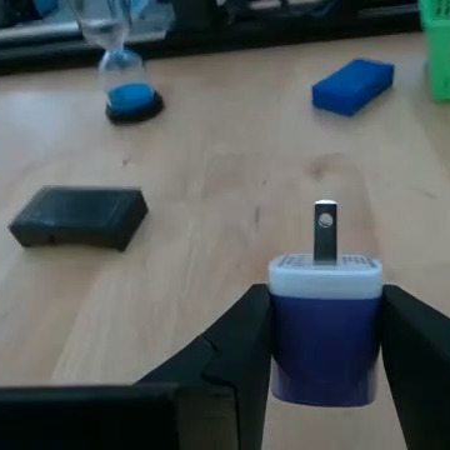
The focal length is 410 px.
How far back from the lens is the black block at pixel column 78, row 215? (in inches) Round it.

The camera is 8 in from the black block at pixel column 78, row 215.

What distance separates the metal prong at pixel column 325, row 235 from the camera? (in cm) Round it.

The depth is 10 cm.

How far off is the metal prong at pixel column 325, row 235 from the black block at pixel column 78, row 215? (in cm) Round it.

Roughly 16 cm.

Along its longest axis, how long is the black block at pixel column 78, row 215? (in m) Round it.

It's 0.07 m long.

